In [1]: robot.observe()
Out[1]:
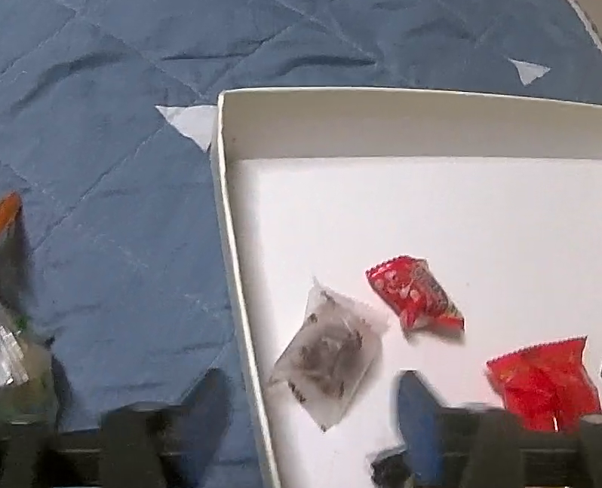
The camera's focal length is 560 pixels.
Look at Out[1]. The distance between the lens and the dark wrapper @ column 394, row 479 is 21 cm.
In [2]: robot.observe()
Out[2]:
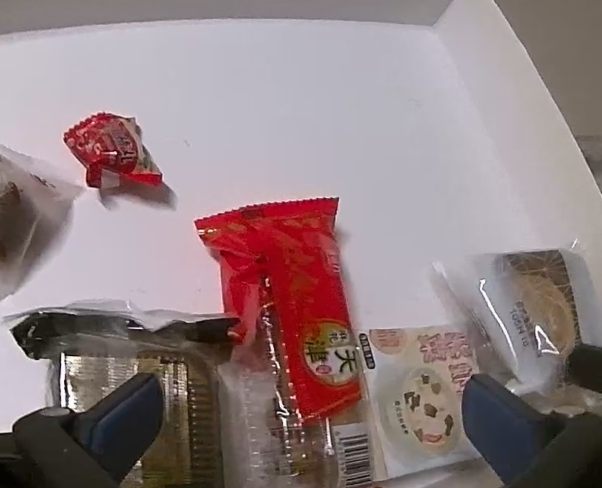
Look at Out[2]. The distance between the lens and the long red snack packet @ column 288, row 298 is 21 cm.
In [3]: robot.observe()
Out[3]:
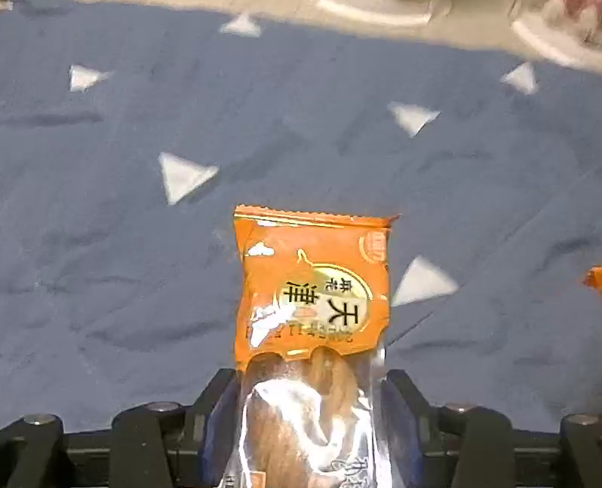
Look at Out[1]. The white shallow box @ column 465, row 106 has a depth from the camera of 31 cm.
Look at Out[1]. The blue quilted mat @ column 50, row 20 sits 32 cm from the camera.
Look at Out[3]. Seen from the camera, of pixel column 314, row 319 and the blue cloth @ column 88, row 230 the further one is the blue cloth @ column 88, row 230.
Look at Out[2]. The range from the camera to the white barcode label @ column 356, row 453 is 20 cm.
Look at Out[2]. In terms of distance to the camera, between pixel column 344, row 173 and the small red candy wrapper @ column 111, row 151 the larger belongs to pixel column 344, row 173.
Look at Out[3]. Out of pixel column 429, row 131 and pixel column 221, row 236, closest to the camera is pixel column 221, row 236.
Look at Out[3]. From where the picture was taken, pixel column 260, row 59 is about 47 cm away.
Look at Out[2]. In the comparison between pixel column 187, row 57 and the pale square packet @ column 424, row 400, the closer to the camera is the pale square packet @ column 424, row 400.
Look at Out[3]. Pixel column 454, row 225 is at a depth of 37 cm.
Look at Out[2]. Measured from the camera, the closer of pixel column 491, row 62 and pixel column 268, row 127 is pixel column 268, row 127.
